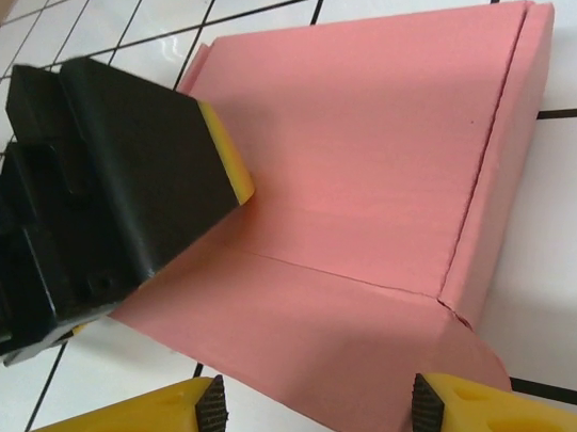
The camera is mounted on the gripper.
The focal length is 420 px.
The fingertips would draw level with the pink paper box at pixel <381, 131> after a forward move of seventy-four millimetres.
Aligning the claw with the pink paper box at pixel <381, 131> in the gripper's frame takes twenty-two millimetres to the right and forty-three millimetres up.
